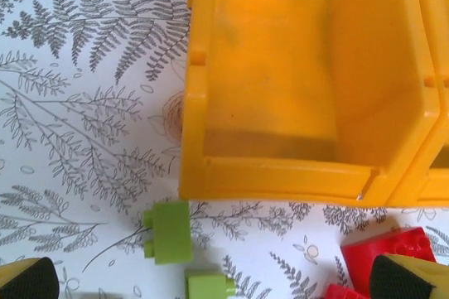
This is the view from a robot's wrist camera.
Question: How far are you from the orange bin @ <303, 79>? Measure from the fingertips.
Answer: Approx. 7.0 inches.

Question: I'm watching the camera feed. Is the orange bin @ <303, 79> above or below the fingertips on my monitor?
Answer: Above.

